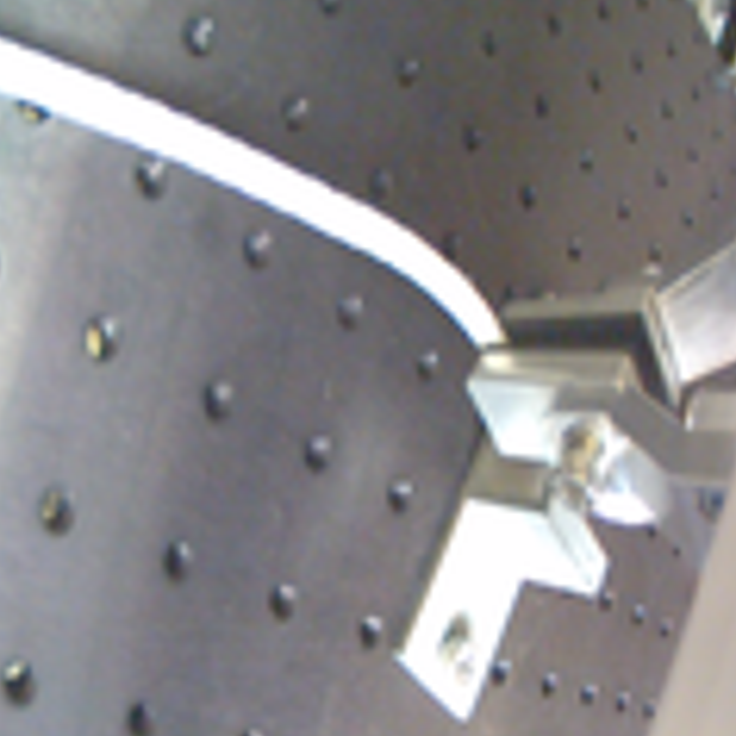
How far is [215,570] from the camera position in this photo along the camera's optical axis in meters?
0.123

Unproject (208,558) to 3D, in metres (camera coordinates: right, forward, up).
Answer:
(-0.031, 0.122, -0.028)

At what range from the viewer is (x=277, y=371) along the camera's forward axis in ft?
0.435

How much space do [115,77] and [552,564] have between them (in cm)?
13.0

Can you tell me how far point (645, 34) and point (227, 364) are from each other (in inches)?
7.98

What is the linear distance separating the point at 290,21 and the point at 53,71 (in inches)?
2.21

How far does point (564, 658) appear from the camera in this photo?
0.630ft

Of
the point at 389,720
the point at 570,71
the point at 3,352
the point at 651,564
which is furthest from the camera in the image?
the point at 651,564

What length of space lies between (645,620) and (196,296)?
0.622ft

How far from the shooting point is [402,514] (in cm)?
15.2

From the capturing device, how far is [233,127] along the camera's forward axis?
0.127 meters

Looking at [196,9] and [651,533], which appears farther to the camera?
[651,533]

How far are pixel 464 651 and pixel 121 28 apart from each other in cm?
13.0

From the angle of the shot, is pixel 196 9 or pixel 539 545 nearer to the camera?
pixel 196 9

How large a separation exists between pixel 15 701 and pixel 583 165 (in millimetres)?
195

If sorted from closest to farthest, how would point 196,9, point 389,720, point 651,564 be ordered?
point 196,9 < point 389,720 < point 651,564

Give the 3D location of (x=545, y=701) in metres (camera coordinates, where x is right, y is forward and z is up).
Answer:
(0.055, 0.187, -0.077)

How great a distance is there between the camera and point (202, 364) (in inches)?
4.83

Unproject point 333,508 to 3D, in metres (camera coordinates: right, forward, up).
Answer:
(-0.007, 0.140, -0.023)

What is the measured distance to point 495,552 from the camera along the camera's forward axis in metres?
0.168

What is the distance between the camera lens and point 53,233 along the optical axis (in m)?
0.105

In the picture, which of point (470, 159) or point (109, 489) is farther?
point (470, 159)

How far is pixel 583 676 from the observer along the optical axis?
0.199 meters
